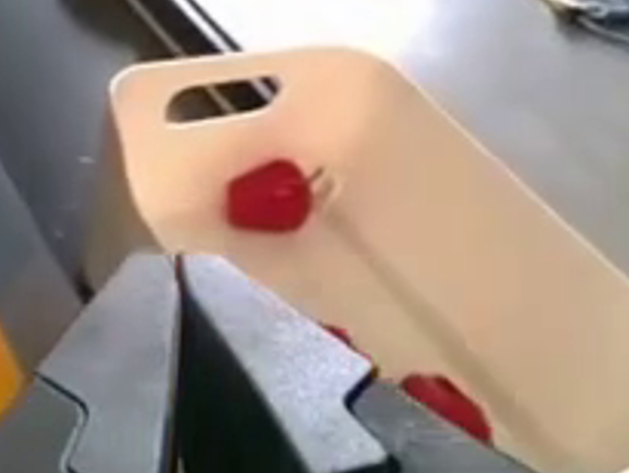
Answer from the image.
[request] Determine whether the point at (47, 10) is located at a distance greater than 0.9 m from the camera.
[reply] no
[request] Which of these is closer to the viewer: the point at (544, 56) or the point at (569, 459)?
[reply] point at (569, 459)
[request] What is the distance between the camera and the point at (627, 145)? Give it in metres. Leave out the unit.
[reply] 2.48
